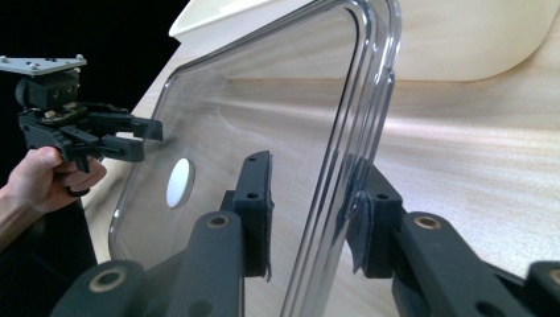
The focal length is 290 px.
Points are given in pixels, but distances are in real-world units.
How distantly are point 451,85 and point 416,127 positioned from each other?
2.8 centimetres

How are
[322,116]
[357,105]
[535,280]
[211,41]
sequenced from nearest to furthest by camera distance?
1. [535,280]
2. [357,105]
3. [322,116]
4. [211,41]

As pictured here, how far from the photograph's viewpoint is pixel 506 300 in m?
0.05

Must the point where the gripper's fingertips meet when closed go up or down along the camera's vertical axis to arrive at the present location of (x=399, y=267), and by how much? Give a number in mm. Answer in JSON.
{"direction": "down", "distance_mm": 21}

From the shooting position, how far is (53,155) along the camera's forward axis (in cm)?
28.0

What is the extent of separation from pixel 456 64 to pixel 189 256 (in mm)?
141

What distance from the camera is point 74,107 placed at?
0.33 metres

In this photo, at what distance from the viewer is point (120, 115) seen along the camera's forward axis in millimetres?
339

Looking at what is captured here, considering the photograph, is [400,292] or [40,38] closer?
[400,292]

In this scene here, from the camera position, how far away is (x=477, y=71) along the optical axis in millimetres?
133

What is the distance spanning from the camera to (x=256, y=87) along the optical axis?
0.853 ft

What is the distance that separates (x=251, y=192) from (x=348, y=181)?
0.03 metres

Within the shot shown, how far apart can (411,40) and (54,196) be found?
0.38m

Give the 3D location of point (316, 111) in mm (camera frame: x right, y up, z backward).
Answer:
(26, 33, -203)

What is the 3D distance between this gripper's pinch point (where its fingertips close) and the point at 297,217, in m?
0.06

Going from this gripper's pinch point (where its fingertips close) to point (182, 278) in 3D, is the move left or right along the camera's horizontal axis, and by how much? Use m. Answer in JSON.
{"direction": "left", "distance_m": 0.026}

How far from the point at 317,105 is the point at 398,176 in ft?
0.28

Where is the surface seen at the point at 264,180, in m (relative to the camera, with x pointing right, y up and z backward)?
(-0.004, -0.006, -0.084)

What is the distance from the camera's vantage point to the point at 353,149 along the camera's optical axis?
0.09 m

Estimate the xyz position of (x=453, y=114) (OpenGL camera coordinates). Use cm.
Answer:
(8.4, 2.1, -13.7)

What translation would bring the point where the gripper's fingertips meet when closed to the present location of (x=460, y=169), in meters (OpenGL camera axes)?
(0.069, 0.002, -0.011)

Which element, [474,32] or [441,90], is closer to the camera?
[474,32]

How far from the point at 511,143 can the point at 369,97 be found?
66 millimetres

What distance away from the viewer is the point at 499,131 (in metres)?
0.12

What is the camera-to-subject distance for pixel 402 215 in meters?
0.07

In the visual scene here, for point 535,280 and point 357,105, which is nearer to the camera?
point 535,280

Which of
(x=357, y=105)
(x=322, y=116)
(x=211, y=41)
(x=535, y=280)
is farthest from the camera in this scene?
(x=211, y=41)
